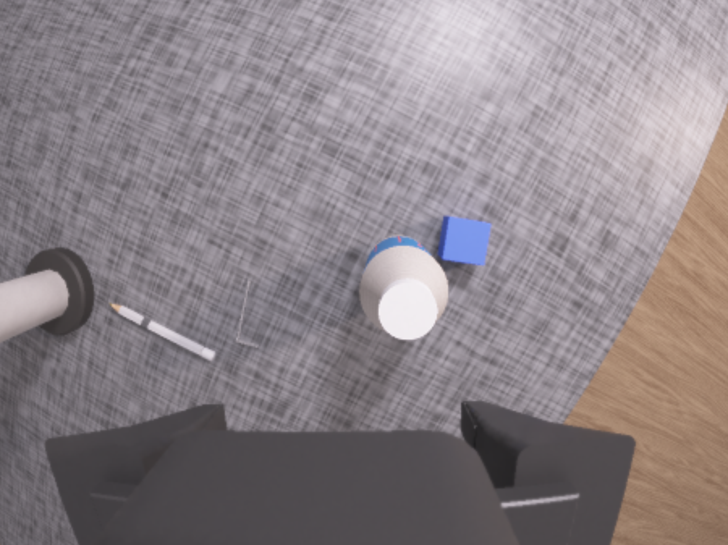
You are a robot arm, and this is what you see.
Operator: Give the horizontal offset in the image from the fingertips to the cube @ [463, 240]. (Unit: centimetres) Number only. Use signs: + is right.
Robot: 8.2
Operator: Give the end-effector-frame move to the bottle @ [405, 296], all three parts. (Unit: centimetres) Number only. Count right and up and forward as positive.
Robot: 2.6, 2.0, 10.3
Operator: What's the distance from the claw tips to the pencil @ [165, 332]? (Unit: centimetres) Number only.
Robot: 32.8
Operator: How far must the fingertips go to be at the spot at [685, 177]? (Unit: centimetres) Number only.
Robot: 42.2
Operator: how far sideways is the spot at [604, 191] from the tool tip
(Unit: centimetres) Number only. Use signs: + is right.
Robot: 22.1
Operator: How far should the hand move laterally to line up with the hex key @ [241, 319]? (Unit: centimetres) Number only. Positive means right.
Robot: -10.8
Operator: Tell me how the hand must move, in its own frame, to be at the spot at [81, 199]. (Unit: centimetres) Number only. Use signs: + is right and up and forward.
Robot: -27.8, 9.5, 27.3
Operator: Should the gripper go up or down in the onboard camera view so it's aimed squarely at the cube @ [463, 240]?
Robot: up
